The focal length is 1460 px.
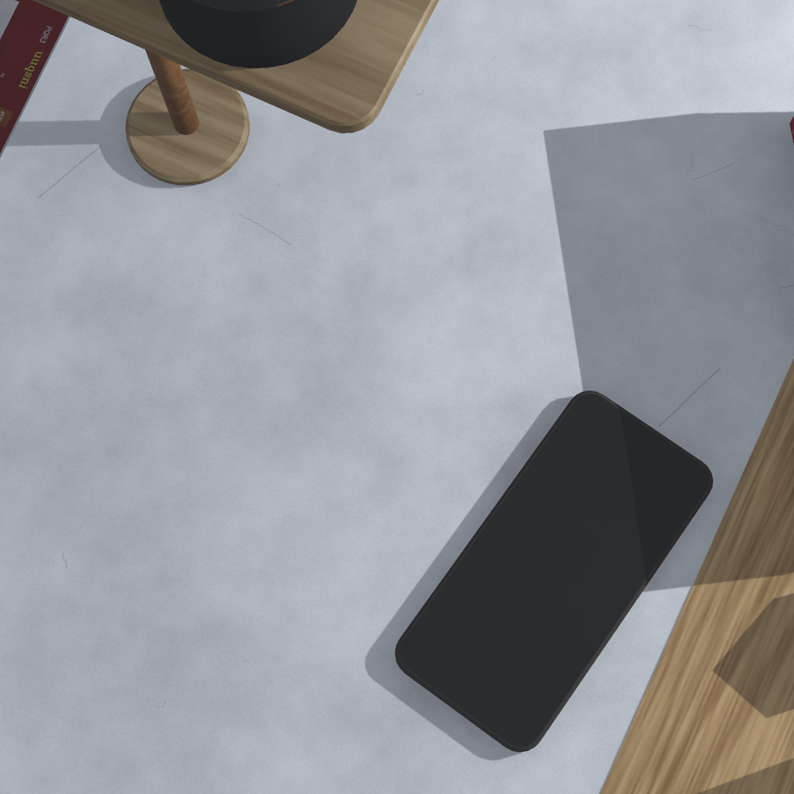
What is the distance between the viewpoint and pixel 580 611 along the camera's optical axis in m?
0.659

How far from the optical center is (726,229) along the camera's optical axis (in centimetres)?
71.4

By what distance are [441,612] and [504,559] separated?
1.48 inches

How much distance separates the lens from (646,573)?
663 millimetres

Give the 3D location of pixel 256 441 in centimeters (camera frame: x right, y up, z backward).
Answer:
(-6.6, -2.1, -69.1)

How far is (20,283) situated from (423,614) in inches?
10.06

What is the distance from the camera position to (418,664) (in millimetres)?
654

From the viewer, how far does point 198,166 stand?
0.720 m

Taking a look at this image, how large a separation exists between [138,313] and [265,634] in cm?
16.9

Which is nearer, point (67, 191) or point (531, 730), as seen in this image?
point (531, 730)

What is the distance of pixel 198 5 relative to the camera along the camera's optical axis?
0.492m

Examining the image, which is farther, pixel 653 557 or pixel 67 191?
pixel 67 191

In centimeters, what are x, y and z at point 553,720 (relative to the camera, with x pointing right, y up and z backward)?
(6.9, -14.4, -64.7)

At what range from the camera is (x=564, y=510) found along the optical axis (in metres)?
0.671

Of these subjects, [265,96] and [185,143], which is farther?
[185,143]

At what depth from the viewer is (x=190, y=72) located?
0.733 metres

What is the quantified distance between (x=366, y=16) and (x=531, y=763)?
0.332m

